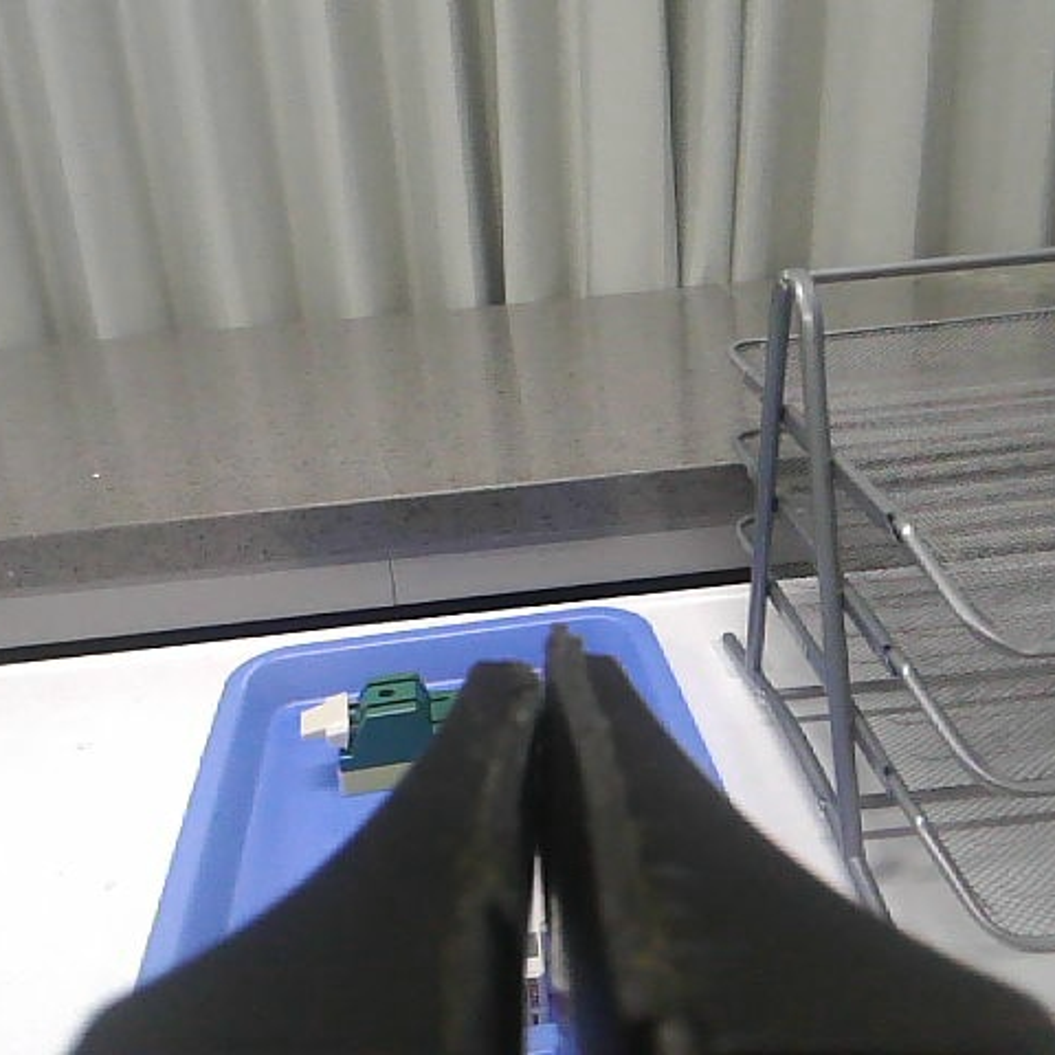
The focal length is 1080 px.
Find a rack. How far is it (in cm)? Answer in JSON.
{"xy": [972, 418], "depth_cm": 61.4}
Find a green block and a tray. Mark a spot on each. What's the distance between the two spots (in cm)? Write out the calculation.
Green block: at (398, 722), depth ≈ 57.2 cm
Tray: at (249, 772), depth ≈ 59.4 cm
Offset across the image ≈ 9.0 cm
Depth offset = 59.4 - 57.2 = 2.2 cm
Straight-line distance = sqrt(offset across the image^2 + depth offset^2) = sqrt(9.0^2 + 2.2^2) = 9.3 cm
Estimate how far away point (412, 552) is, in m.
0.753
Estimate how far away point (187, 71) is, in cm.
114.1
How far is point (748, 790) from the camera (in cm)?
57.1
